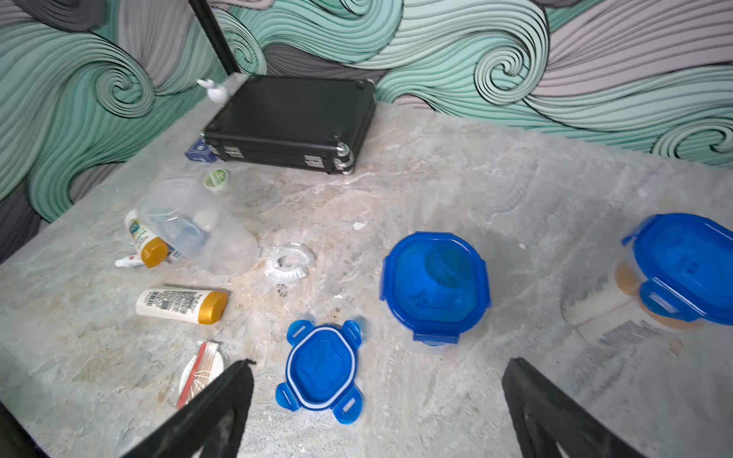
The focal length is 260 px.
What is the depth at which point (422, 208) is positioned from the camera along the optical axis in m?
0.439

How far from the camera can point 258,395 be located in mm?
311

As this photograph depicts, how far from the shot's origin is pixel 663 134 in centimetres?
41.6

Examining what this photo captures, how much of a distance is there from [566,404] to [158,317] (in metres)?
0.471

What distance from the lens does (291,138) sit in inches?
18.15

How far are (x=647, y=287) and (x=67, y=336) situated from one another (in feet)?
2.243

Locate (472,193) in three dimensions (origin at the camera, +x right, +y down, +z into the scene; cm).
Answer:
(17.3, -5.3, 44.8)

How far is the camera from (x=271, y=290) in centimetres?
38.4

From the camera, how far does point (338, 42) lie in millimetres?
567

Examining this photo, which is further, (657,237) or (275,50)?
(275,50)

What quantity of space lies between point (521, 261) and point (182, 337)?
0.492 meters

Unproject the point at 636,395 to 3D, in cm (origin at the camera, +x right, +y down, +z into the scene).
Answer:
(28.9, 17.4, 28.3)

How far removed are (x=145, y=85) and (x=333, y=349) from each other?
28.58 inches

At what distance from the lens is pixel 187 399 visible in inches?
12.34

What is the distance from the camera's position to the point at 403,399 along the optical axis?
0.979 feet

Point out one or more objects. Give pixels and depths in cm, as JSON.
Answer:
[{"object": "mini toothpaste tube", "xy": [129, 262], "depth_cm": 41.4}]

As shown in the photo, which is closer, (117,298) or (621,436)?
(621,436)

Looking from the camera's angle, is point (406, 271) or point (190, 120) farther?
point (190, 120)
